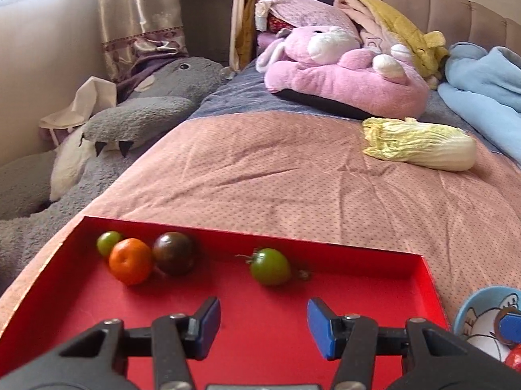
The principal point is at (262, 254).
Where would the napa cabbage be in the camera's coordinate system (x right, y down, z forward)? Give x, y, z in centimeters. (25.0, -13.6, 42.2)
